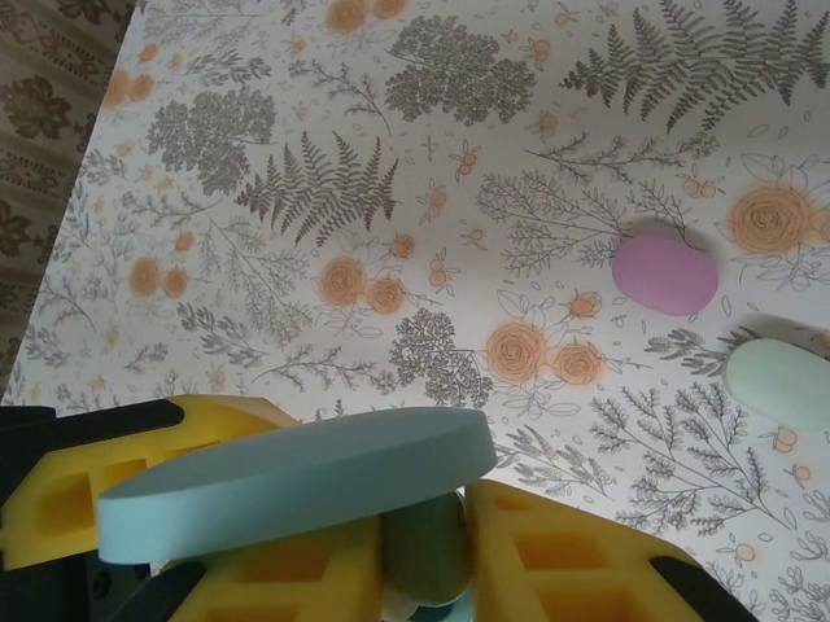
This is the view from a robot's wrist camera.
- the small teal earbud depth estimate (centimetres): 8.0
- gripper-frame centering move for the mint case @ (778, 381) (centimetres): right: 19.3, down: 7.7
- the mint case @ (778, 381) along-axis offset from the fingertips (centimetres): 15.7
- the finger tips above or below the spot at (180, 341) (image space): below
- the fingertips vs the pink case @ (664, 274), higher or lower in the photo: lower
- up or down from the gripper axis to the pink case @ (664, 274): down
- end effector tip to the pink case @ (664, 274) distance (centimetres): 25.5
